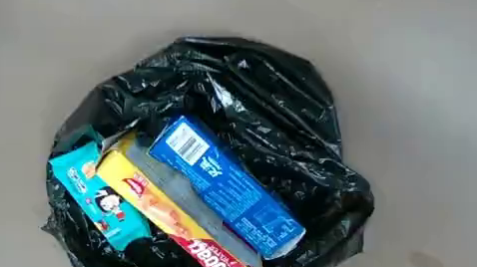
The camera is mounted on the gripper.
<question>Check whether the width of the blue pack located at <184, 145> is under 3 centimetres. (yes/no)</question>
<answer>no</answer>
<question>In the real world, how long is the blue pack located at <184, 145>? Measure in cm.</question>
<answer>18.4</answer>
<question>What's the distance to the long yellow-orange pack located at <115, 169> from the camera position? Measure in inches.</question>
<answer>13.6</answer>
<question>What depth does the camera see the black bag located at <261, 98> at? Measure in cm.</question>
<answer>37.0</answer>
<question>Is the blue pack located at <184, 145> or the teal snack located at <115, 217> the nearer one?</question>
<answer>blue pack</answer>
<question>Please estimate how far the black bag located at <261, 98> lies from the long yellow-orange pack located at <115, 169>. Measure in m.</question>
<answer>0.151</answer>
